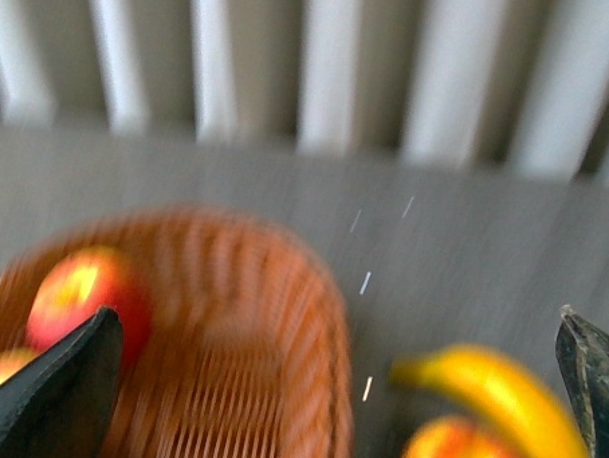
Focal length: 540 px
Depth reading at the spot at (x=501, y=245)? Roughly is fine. 53 centimeters
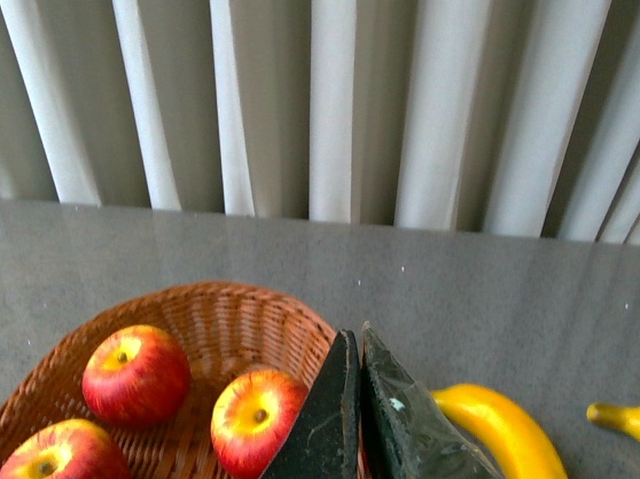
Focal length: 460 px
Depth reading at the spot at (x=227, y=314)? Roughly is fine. 41 centimeters
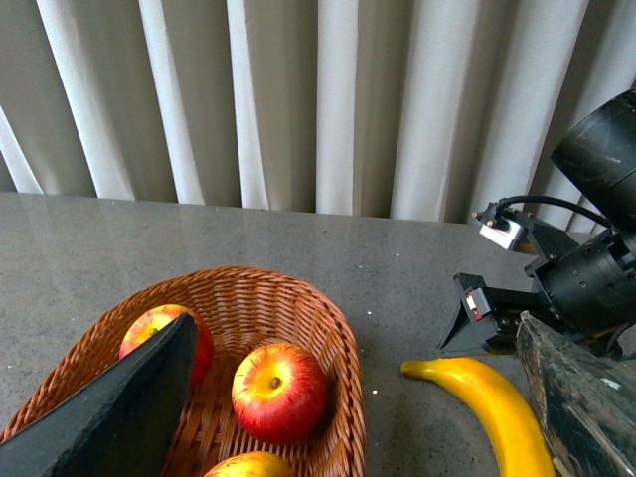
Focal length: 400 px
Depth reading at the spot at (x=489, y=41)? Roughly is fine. 53 centimeters
